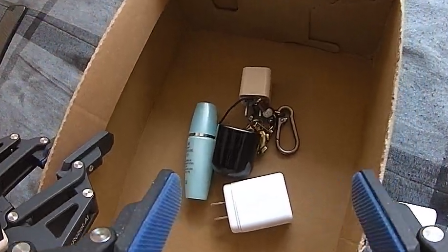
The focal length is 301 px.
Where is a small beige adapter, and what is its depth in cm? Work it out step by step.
Location: (255, 82)
Opposite edges: (240, 81), (270, 83)
Size in the image = √((270 − 240)² + (83 − 81)²) = 30 px
Real size ≈ 2.7 cm
Depth = focal length × real size / size in the image = 301 × 2.7 / 30 = 27.1 cm
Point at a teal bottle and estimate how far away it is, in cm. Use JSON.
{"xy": [199, 150], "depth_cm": 25.1}
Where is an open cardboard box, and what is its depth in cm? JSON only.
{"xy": [391, 69], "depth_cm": 18.2}
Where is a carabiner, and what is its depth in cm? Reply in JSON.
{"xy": [280, 142], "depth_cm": 27.1}
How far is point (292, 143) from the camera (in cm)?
26.9
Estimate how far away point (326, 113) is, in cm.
27.7
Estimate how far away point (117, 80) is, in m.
0.222
